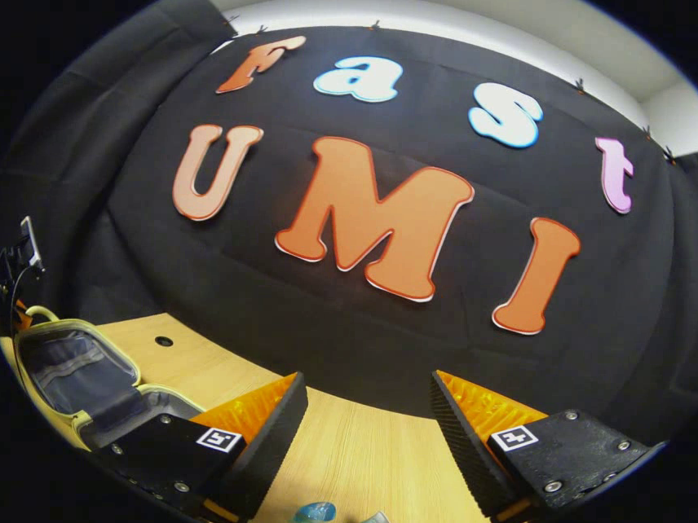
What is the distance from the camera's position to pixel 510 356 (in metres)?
0.486

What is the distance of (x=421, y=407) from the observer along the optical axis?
0.563 m

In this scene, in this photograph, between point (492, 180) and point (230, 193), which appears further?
point (230, 193)

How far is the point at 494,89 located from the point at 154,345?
1167mm

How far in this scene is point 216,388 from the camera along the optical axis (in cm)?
47.5

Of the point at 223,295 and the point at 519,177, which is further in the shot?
the point at 223,295

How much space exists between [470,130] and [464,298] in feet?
1.409

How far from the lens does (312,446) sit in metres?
0.397

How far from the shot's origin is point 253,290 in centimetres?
58.2

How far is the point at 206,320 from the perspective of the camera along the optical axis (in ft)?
2.073

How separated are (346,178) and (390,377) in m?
0.517

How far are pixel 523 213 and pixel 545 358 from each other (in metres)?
0.411

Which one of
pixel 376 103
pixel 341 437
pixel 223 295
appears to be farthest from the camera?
pixel 223 295

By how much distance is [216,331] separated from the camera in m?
0.634

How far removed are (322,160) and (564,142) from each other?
0.621m

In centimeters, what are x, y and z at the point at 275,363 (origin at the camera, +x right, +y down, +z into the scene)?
(-19.6, 30.2, 61.9)

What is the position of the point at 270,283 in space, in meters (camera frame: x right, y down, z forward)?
(-0.178, 0.057, 0.570)

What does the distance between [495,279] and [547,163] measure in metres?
0.351

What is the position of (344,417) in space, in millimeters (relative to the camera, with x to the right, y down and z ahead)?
(-18, 429, 530)

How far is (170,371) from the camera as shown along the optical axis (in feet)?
1.469

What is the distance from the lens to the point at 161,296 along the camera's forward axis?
0.652m

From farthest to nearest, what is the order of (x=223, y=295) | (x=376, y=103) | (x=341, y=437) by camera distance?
(x=223, y=295) > (x=376, y=103) > (x=341, y=437)

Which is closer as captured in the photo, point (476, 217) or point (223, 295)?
point (476, 217)
